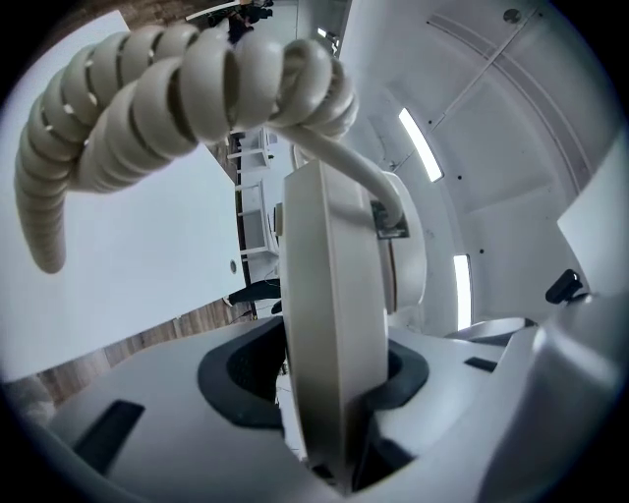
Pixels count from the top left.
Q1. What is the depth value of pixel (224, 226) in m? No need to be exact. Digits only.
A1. 0.6

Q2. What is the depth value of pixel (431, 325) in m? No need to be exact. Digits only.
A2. 2.3

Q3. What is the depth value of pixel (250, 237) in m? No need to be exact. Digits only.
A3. 2.7

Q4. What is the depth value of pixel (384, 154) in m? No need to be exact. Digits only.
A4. 2.5

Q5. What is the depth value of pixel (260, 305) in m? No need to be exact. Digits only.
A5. 2.5

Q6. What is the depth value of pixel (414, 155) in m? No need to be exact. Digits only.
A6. 2.0

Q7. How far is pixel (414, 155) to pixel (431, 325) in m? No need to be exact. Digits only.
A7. 3.2

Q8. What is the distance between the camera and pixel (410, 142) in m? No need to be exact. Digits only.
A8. 2.0

